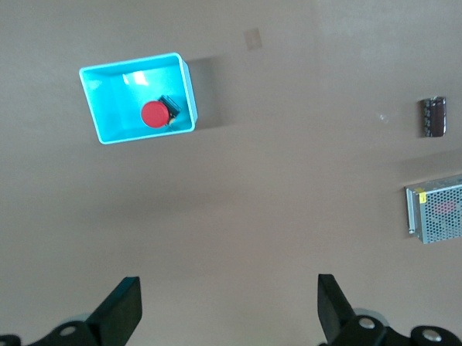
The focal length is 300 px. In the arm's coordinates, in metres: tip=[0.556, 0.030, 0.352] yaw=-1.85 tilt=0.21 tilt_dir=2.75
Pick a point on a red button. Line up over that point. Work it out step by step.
Red button: at (153, 114)
Going straight down, the gripper lands at: (248, 143)
Gap right in the image ~ -0.129 m
Gap up in the image ~ 0.061 m
Image right, in the arm's axes = (cos(yaw), sin(yaw)) = (cos(-1.85), sin(-1.85)) = (-0.276, -0.961)
Image up, in the arm's axes = (-sin(yaw), cos(yaw)) = (0.961, -0.276)
Move = gap right * image right + gap up * image up = -0.129 * (-0.276, -0.961) + 0.061 * (0.961, -0.276) = (0.094, 0.107) m
New position = tip + move = (0.556, 0.030) + (0.094, 0.107) = (0.650, 0.137) m
Distance to move = sqrt(0.094**2 + 0.107**2) = 0.142 m
Already lined up (within 0.02 m)? 0.142 >= 0.02, so no
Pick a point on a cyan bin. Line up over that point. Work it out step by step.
Cyan bin: at (135, 60)
Going straight down, the gripper lands at: (248, 143)
Gap right in the image ~ -0.148 m
Gap up in the image ~ 0.133 m
Image right, in the arm's axes = (cos(yaw), sin(yaw)) = (cos(-1.85), sin(-1.85)) = (-0.276, -0.961)
Image up, in the arm's axes = (-sin(yaw), cos(yaw)) = (0.961, -0.276)
Move = gap right * image right + gap up * image up = -0.148 * (-0.276, -0.961) + 0.133 * (0.961, -0.276) = (0.169, 0.106) m
New position = tip + move = (0.556, 0.030) + (0.169, 0.106) = (0.725, 0.136) m
Distance to move = sqrt(0.169**2 + 0.106**2) = 0.199 m
Already lined up (within 0.02 m)? 0.199 >= 0.02, so no
